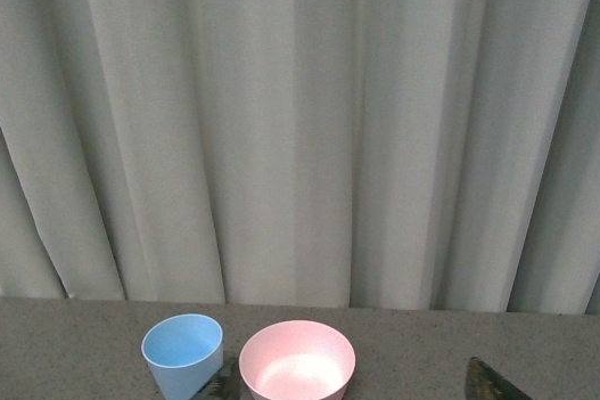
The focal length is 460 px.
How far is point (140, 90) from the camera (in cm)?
46.8
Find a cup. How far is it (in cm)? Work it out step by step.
Pixel: (182, 348)
Opposite edges: (155, 379), (214, 320)
Apparent span = √((214 − 155)² + (379 − 320)²) = 83 px
Physical span ≈ 8.2 cm
Distance = focal length × physical span ÷ apparent span = 460 × 8.2 ÷ 83 = 45.4 cm
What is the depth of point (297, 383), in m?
0.50
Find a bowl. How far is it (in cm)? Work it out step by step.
Pixel: (298, 364)
Opposite edges: (240, 371), (352, 371)
Apparent span = 352 − 240 = 112 px
Physical span ≈ 11.7 cm
Distance = focal length × physical span ÷ apparent span = 460 × 11.7 ÷ 112 = 48.1 cm
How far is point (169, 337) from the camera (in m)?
0.47
